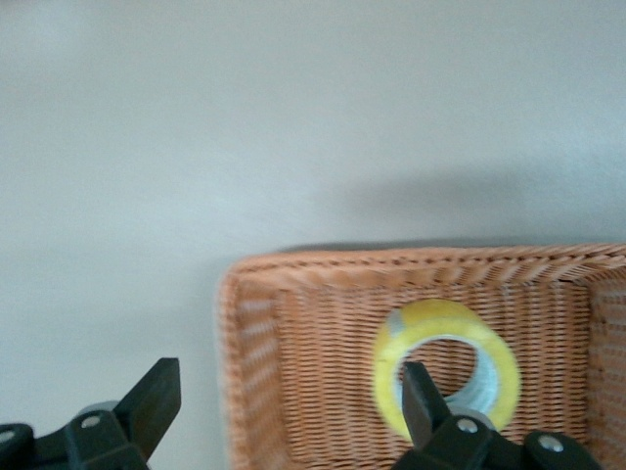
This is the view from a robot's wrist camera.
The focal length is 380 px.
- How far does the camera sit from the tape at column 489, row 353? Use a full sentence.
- Along the camera's viewing axis, the tape at column 489, row 353 is 294 mm out.
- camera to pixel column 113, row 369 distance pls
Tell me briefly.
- Pixel column 113, row 369 sits 384 mm from the camera.
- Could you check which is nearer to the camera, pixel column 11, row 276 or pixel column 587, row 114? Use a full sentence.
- Comparing how far pixel column 11, row 276 and pixel column 587, row 114 are from the camera, the nearer is pixel column 587, row 114.
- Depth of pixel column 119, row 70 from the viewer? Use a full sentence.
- Pixel column 119, row 70 has a depth from the camera of 357 mm.
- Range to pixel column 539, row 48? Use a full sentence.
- Along the camera's viewing axis, pixel column 539, row 48 is 316 mm out.
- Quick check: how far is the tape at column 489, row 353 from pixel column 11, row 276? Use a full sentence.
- In the real scene, the tape at column 489, row 353 and pixel column 11, row 276 are separated by 462 mm, point to point.
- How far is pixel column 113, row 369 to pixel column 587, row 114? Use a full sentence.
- The vector from pixel column 113, row 369 to pixel column 587, row 114 has a length of 500 mm.
